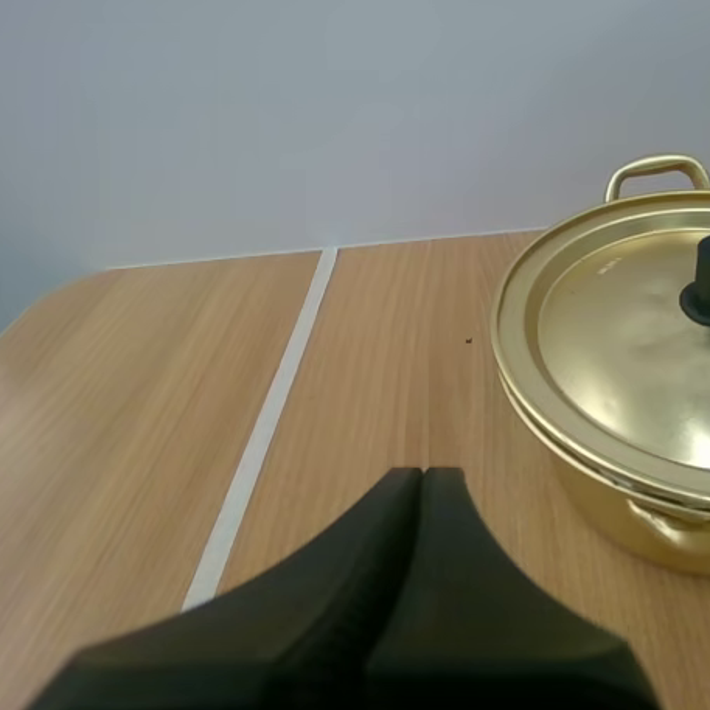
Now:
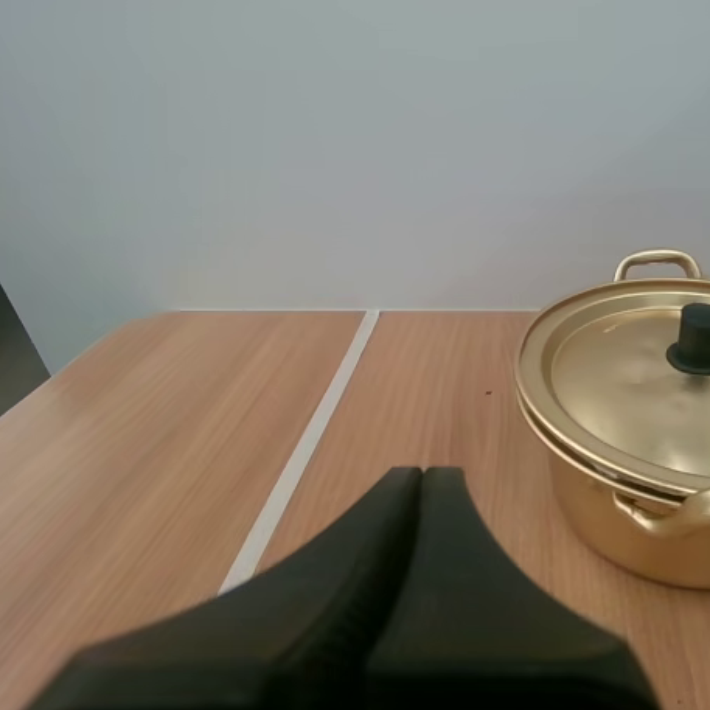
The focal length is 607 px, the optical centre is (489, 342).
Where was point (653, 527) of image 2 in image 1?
[680, 539]
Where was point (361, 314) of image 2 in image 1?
[316, 255]
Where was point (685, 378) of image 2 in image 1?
[706, 333]
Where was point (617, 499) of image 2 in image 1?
[633, 504]
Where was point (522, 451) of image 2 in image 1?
[513, 412]
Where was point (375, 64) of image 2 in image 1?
out of view
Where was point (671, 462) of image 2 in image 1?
[696, 453]
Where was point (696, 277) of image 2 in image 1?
[707, 187]
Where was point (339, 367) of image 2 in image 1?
[296, 323]
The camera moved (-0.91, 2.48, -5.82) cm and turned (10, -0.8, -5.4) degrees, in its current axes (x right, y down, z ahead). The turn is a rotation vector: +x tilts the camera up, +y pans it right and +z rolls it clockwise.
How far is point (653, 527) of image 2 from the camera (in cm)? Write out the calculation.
In image 1: (680, 539)
Lens distortion: small
With the camera's turn undone = (680, 539) rotated by (-10, 0.8, 5.4) degrees = (679, 685)
Disparity in y = 685 − 527 = 158 px
Pixels from centre = 685 − 342 = 343 px
Depth = (focal length × move down − pixels from centre × move ahead) ÷ disparity = (607 × 2.48 − 343 × (-5.82)) ÷ 158 = (1505.36 − (-1996.26)) ÷ 158 = 3501.62 ÷ 158 = 22.2 cm
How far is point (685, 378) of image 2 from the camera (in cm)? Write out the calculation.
In image 1: (706, 333)
Lens distortion: small
With the camera's turn undone = (706, 333) rotated by (-10, 0.8, 5.4) degrees = (714, 461)
Disparity in y = 461 − 378 = 83 px
Pixels from centre = 461 − 342 = 119 px
Depth = (focal length × move down − pixels from centre × move ahead) ÷ disparity = (607 × 2.48 − 119 × (-5.82)) ÷ 83 = (1505.36 − (-692.58)) ÷ 83 = 2197.94 ÷ 83 = 26.5 cm
